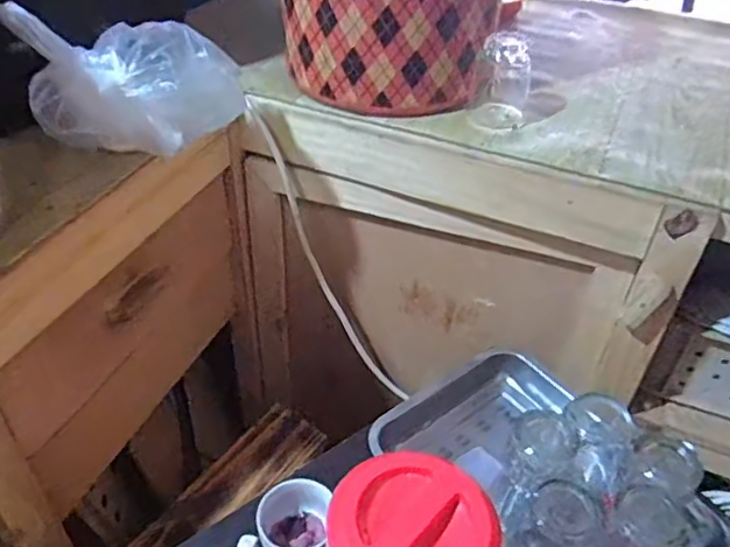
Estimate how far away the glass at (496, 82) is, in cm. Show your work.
Opposite edges: (513, 30), (494, 132)
Physical span: about 12.1 cm
Span in pixels = sqrt((513 - 494)^2 + (132 - 30)^2) = 104 px
Focal length: about 660 px
Depth = focal length * physical span / span in pixels = 660 * 12.1 / 104 = 76.8 cm
